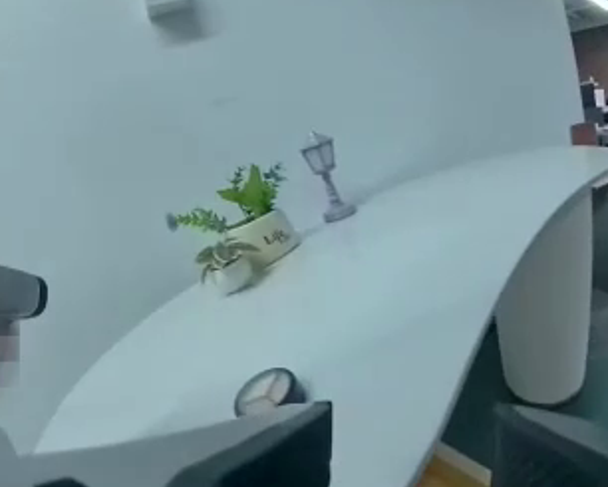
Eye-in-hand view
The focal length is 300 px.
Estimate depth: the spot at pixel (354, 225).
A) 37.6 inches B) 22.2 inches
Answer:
B
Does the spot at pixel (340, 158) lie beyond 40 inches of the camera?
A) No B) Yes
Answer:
A
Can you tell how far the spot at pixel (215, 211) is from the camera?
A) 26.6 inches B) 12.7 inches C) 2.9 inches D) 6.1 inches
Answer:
A
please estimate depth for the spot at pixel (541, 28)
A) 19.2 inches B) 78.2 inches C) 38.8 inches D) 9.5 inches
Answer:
C
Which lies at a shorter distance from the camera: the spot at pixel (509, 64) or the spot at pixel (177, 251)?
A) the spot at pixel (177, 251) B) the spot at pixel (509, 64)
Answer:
A
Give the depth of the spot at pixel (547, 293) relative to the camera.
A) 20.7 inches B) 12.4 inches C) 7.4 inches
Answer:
A
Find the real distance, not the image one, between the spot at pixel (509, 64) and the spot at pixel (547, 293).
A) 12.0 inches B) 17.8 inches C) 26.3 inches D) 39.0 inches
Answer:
D
